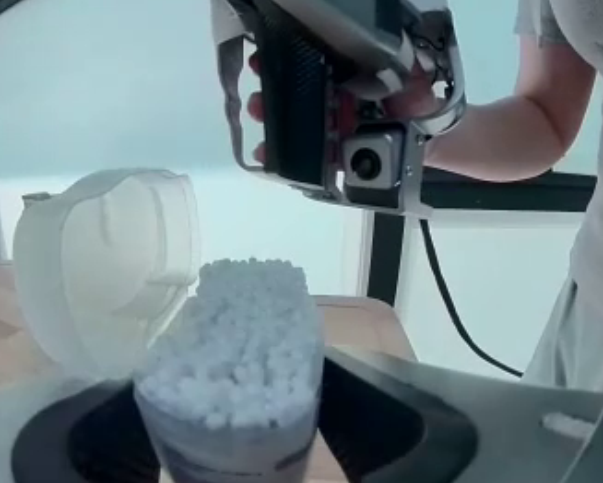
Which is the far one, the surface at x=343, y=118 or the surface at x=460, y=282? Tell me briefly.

Looks like the surface at x=460, y=282.

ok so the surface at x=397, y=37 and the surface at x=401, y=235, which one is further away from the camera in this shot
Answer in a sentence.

I'd go with the surface at x=401, y=235.

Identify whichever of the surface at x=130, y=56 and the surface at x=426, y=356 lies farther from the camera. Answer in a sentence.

The surface at x=426, y=356 is further.

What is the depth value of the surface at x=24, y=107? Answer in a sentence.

It's about 66.9 cm away.

